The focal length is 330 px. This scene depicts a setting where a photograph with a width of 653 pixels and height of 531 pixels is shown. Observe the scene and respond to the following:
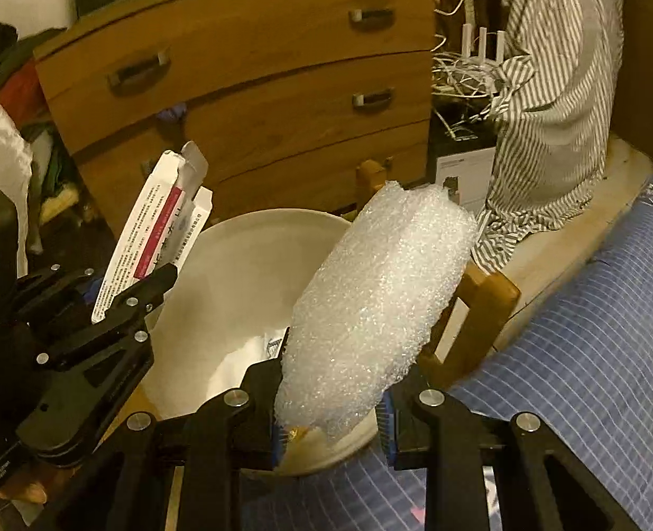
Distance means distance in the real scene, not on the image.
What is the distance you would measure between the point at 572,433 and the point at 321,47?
66.2 centimetres

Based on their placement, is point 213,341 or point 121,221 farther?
point 121,221

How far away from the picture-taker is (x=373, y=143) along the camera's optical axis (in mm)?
712

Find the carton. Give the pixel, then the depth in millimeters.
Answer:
[155,231], 173 millimeters

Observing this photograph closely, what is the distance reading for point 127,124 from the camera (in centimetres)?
43.7

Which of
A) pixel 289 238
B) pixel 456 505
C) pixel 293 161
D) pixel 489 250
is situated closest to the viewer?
pixel 456 505

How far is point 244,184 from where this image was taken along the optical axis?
63.7 cm

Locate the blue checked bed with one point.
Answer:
[624, 342]

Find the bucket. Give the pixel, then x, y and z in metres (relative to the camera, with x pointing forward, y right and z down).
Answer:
[233, 294], at (0.385, -0.113, 0.036)

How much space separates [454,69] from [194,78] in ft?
2.60

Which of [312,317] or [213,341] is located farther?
[213,341]

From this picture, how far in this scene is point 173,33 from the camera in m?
0.37

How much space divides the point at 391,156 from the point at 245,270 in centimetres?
53.7

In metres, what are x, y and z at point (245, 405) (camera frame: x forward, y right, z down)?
(0.077, -0.021, 0.036)

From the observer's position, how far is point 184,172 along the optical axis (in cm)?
18.4

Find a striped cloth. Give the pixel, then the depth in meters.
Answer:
(545,67), 0.740 meters

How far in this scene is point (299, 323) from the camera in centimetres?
9.6

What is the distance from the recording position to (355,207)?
81.9cm

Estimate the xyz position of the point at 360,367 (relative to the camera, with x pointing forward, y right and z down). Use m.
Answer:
(0.077, 0.008, 0.025)

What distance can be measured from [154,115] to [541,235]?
1.23 metres

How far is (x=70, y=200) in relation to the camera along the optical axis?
481 mm
